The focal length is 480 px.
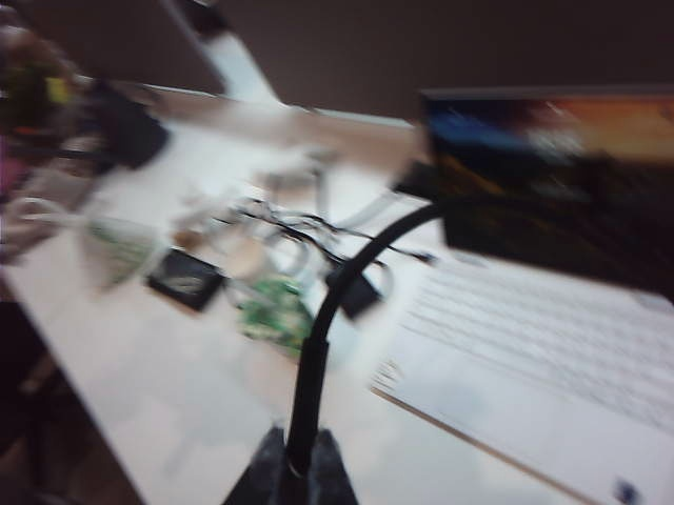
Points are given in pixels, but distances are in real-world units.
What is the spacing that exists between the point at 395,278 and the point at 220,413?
29.6 centimetres

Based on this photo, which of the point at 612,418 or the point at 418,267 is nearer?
the point at 612,418

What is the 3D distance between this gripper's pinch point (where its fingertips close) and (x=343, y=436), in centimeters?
48.4

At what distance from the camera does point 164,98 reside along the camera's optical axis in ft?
4.795

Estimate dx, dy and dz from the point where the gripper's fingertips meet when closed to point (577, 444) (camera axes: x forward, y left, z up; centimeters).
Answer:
(34.3, -22.3, -14.0)

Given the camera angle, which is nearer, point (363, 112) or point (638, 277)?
point (638, 277)

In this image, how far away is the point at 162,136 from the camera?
4.098 feet

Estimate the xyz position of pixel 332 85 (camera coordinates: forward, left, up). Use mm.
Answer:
(907, 21, 312)

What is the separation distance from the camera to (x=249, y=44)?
38.22 inches

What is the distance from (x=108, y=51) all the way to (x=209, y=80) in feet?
1.487

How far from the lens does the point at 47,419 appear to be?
1.779 m

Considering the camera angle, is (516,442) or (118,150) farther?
(118,150)

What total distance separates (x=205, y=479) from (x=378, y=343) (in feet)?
0.874

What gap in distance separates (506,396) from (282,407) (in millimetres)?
272

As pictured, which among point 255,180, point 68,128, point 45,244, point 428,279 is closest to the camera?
point 428,279

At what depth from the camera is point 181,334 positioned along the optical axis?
0.770m

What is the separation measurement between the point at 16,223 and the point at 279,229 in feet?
2.615

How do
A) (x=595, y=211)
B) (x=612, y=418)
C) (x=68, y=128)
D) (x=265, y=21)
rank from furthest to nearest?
(x=68, y=128)
(x=265, y=21)
(x=595, y=211)
(x=612, y=418)

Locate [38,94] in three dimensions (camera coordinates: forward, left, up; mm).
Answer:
(1371, 870, 448)

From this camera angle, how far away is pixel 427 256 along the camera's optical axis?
0.655m

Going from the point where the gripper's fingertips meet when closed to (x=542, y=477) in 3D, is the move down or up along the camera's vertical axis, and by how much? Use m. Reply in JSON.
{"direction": "down", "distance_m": 0.170}

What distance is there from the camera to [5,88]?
132.6 cm

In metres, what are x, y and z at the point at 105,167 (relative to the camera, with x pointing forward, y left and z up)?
(1.320, 0.651, 0.228)

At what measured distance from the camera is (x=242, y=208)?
0.904 meters

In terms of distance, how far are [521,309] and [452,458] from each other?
17.9 cm

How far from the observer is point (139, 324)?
32.67 inches

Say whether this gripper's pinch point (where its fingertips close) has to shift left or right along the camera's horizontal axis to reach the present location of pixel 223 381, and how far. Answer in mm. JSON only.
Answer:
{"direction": "left", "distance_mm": 158}
